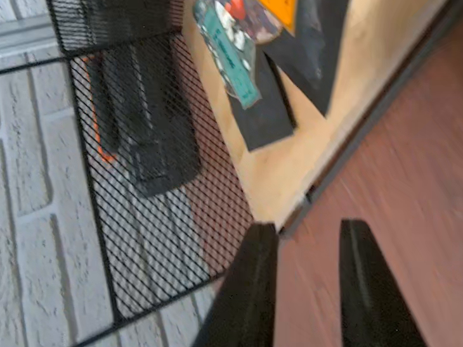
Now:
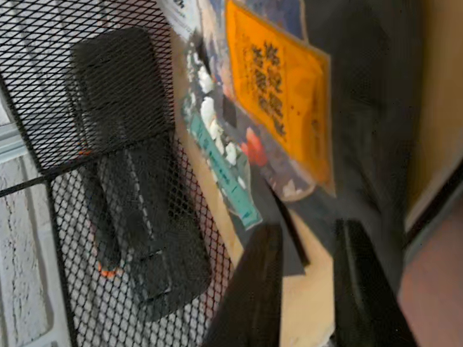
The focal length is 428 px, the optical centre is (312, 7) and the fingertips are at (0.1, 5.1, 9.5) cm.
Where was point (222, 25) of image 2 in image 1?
out of view
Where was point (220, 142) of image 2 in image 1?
[230, 30]
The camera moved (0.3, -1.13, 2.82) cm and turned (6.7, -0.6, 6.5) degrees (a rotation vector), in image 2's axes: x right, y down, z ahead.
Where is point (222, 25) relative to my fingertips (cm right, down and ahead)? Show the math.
Same point in image 1: out of view, so can't triangulate
Depth by eye ≈ 13.1 cm
Right of the camera = (x - centre x) × depth / focal length = (222 - 312) × 13.1 / 428 = -2.8 cm
Down from the camera = (y - centre y) × depth / focal length = (25 - 7) × 13.1 / 428 = 0.6 cm
From the fingertips = (right, down, depth) - fingertips = (-2.8, 0.6, 13.1) - (0.1, 5.1, 9.5) = (-2.9, -4.5, 3.6) cm
Is that point where the fingertips would close? no
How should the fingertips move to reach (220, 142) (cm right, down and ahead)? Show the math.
Same point in image 1: (230, 30)
Lens distortion: small, but non-square pixels can throw off triangulation
Depth by eye ≈ 16.1 cm
Right of the camera ≈ -3.5 cm
Down from the camera ≈ 4.8 cm
From the fingertips = (right, down, depth) - fingertips = (-3.5, 4.8, 16.1) - (0.1, 5.1, 9.5) = (-3.6, -0.3, 6.6) cm
Is that point where the fingertips would close? no
